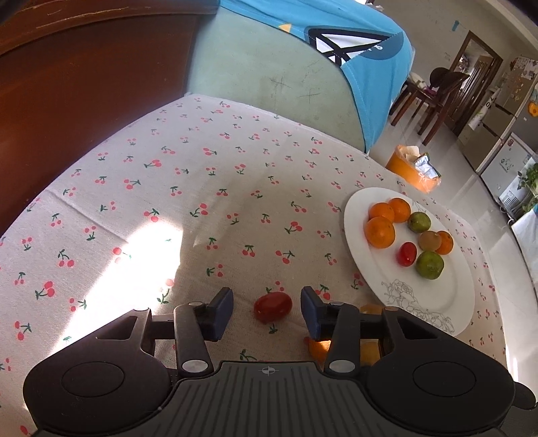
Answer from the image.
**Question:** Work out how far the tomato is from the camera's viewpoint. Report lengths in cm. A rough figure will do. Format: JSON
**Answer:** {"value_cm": 16}

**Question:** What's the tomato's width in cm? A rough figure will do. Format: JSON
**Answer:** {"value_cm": 3}

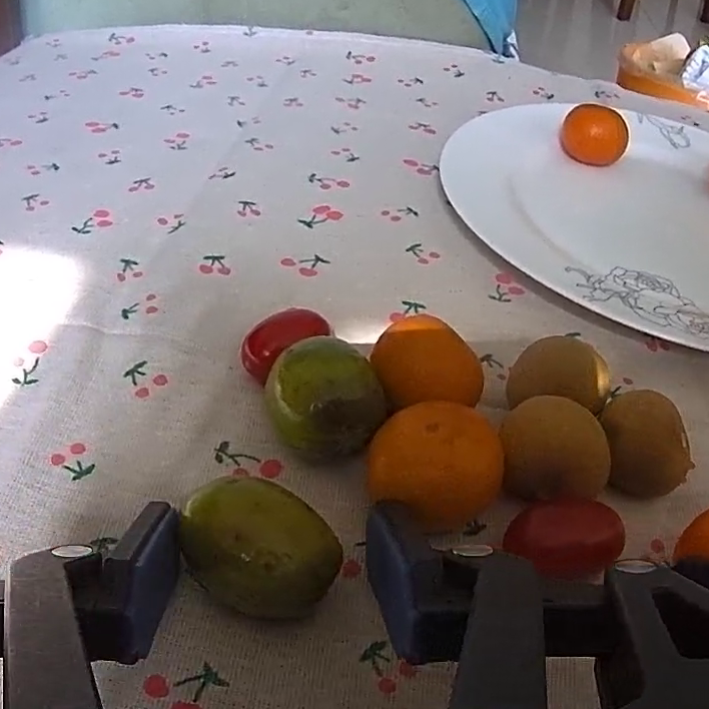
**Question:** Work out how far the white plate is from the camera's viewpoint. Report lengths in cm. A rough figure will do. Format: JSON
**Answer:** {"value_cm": 27}

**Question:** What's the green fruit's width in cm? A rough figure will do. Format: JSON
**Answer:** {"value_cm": 4}

